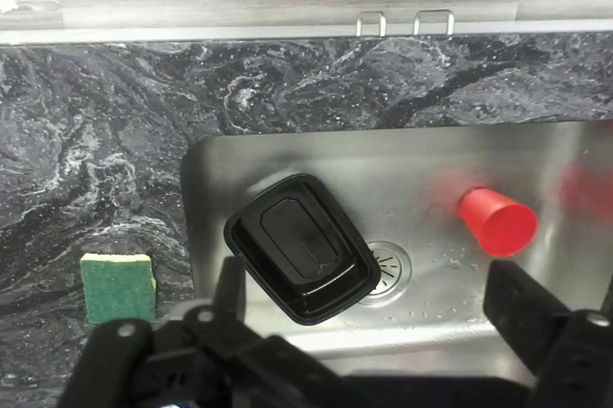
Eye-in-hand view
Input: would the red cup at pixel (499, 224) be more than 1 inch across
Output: Yes
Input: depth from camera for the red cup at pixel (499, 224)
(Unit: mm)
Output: It's about 560 millimeters away.
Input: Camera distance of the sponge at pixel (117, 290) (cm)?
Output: I'd estimate 47.3 centimeters.
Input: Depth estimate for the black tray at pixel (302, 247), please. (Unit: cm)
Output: Maybe 64.4 centimeters.
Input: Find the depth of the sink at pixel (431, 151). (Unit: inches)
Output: 23.6 inches or so.
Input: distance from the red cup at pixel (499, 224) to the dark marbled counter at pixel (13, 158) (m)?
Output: Roughly 0.546 meters in a straight line.
